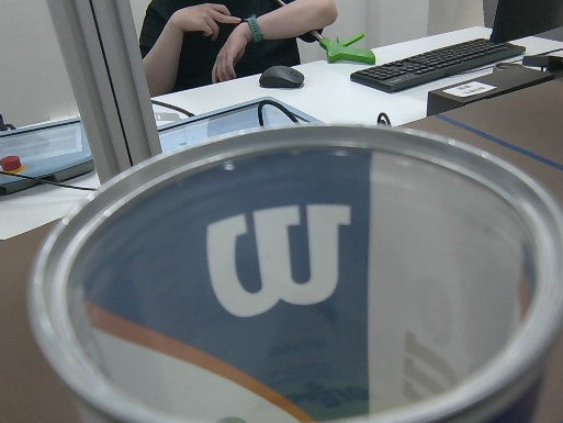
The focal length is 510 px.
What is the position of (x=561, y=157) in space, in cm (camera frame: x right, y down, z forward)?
(30.1, -5.8, 54.4)

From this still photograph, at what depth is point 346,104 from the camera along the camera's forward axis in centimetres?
104.1

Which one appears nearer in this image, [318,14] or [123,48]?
[123,48]

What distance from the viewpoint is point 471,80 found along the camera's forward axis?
89.7 centimetres

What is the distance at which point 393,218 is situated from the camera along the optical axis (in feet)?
0.657

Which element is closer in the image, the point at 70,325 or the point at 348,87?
the point at 70,325

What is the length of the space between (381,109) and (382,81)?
0.409 feet

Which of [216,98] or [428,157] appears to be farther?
[216,98]

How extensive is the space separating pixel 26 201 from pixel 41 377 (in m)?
0.514

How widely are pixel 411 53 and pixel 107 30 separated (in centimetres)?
105.7

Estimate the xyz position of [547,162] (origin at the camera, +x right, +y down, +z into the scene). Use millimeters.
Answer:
(284, -53, 540)

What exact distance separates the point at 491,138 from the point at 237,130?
1.437 ft

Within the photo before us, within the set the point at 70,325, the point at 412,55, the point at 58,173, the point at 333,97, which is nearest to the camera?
the point at 70,325

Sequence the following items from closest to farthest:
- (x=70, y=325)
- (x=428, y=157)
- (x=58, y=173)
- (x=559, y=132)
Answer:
1. (x=70, y=325)
2. (x=428, y=157)
3. (x=559, y=132)
4. (x=58, y=173)

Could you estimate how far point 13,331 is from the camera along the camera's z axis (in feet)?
1.239

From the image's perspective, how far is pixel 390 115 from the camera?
3.180 ft

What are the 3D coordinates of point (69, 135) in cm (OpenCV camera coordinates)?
(-38.4, -13.7, 93.2)

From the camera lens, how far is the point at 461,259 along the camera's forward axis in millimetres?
166

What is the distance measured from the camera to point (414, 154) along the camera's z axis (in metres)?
0.197

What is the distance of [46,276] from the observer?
143 mm

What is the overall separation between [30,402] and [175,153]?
0.725ft

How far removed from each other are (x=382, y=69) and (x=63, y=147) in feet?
2.316

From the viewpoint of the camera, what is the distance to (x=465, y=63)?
1168mm
